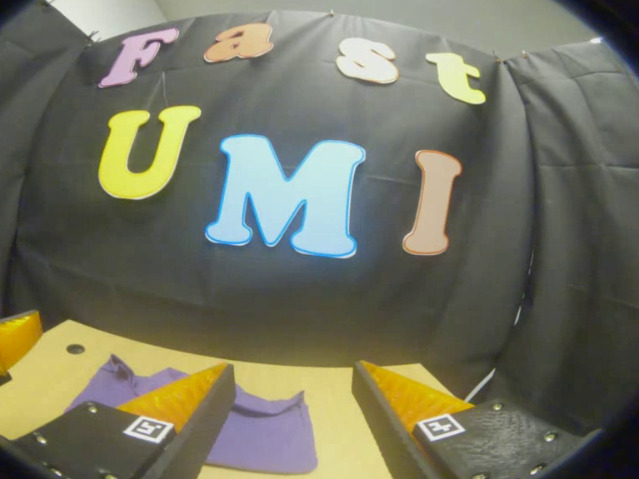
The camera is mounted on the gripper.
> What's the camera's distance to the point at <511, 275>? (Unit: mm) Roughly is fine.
632 mm
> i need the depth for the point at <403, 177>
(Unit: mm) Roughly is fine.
590 mm
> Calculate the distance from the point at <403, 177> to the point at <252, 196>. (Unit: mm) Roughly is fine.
348 mm
